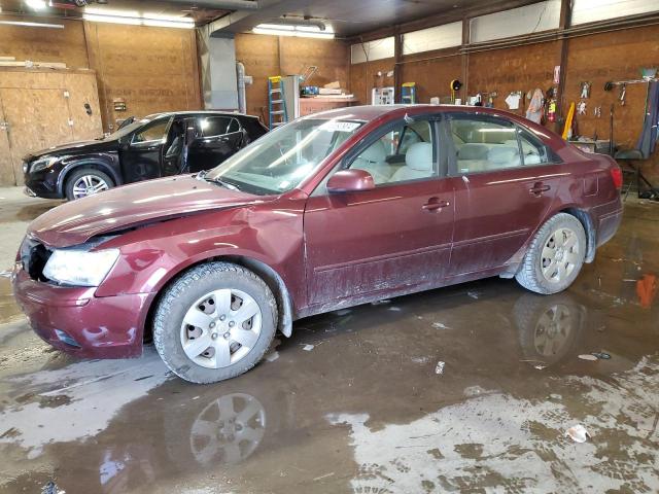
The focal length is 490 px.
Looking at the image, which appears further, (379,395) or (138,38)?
(138,38)

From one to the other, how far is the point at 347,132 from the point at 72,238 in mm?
1696

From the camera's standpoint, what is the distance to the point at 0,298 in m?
4.00

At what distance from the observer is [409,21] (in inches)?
506

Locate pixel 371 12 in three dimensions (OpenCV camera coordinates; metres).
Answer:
(1.00, -5.64, 11.72)

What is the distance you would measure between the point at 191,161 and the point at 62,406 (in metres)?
5.52

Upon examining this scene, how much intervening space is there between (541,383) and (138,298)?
217 centimetres

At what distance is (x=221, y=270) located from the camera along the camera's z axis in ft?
8.45

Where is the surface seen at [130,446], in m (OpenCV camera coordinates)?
(-0.90, 0.90, 2.20)

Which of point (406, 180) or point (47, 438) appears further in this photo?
point (406, 180)

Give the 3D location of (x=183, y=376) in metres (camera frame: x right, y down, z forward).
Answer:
(-0.78, 0.69, 2.60)

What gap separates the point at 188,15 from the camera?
11664 mm

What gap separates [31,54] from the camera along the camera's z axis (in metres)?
11.0

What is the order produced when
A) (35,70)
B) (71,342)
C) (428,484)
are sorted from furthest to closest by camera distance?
(35,70)
(71,342)
(428,484)

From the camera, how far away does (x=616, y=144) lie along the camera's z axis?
8852mm

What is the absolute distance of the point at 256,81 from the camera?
45.4ft

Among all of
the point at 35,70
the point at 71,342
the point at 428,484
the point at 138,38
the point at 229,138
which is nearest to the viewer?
the point at 428,484

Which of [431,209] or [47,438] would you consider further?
[431,209]

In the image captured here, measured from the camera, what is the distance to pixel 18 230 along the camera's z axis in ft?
21.2

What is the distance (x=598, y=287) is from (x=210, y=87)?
10.7 metres

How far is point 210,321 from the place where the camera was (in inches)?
102

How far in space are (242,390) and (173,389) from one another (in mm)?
381

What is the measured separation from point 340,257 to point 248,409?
1.00 meters
